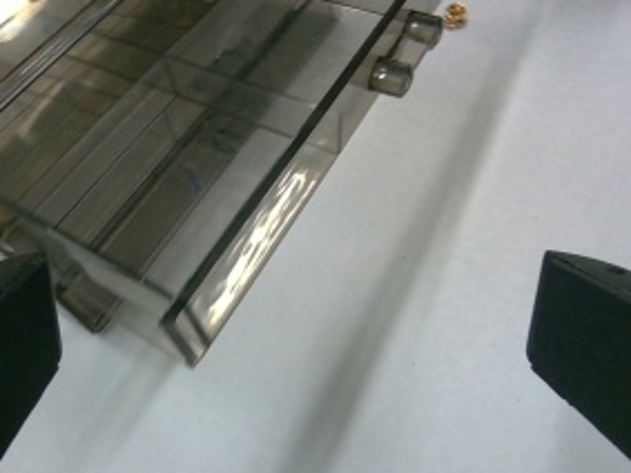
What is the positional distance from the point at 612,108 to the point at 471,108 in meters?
0.06

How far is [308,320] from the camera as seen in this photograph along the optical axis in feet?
0.65

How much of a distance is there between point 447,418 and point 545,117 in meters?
0.16

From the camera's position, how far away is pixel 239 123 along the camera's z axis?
0.798ft

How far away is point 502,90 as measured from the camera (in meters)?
0.26

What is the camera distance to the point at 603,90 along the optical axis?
256 mm

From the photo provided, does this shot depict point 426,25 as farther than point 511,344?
No

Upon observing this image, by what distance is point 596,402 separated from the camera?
0.271 ft

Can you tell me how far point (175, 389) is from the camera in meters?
0.18

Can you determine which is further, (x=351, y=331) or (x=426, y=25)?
(x=351, y=331)

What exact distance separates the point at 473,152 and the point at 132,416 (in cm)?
19.1

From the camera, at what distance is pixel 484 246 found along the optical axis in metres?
0.21

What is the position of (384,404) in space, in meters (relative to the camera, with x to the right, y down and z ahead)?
(0.024, 0.060, 0.178)

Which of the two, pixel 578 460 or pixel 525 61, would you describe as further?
pixel 525 61

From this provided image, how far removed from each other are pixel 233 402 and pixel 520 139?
17.9 cm

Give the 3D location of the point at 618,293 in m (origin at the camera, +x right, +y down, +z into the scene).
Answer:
(0.044, 0.008, 0.078)

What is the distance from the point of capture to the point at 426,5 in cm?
17.0
